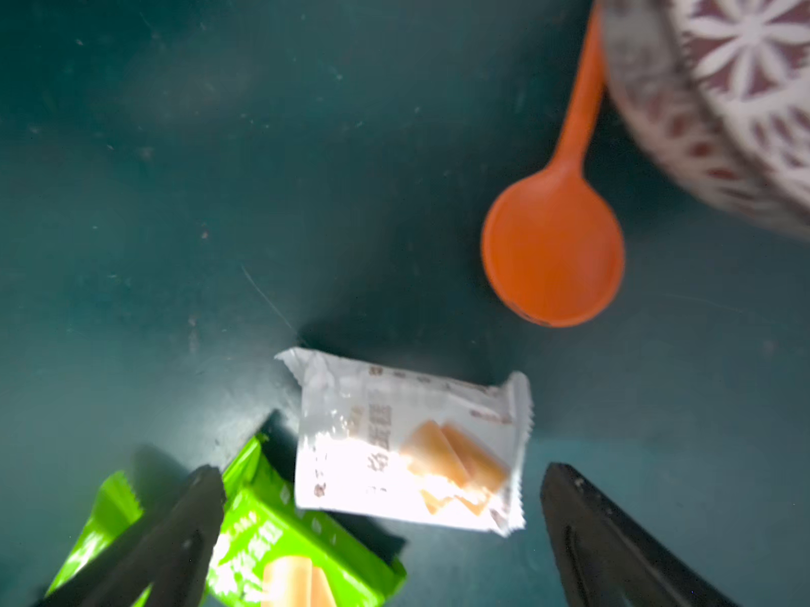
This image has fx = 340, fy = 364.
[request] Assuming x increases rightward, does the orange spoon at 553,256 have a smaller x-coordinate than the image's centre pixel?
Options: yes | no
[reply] no
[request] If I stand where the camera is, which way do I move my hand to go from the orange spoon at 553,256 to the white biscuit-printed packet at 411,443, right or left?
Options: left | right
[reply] left
